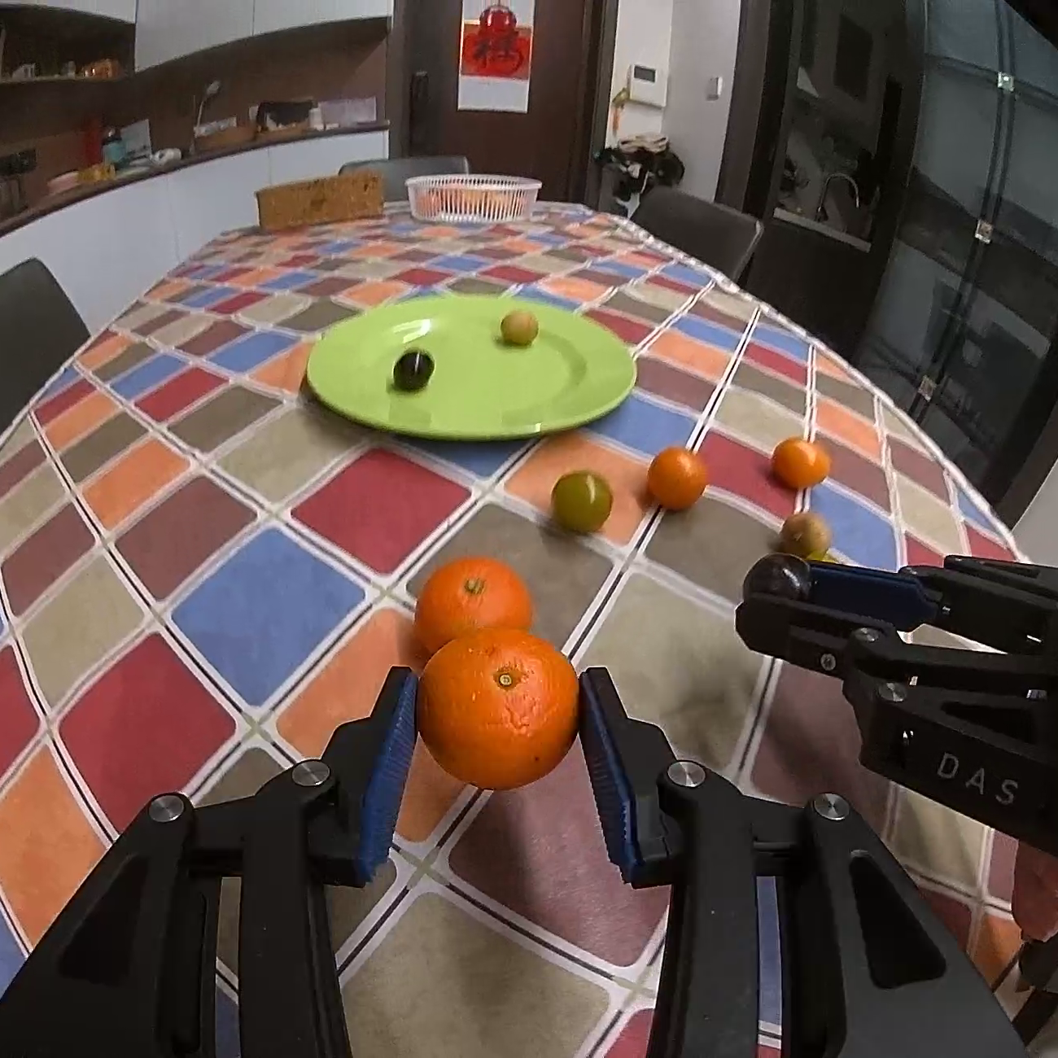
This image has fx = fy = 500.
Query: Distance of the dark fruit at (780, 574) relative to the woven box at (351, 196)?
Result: 99.9 centimeters or so.
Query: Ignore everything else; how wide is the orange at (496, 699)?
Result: 3.6 centimeters, roughly.
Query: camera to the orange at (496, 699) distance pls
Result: About 10.1 centimeters.
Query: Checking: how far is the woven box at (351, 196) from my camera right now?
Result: I'd estimate 75.8 centimeters.
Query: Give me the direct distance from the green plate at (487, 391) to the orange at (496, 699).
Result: Somewhere around 24.3 centimeters.
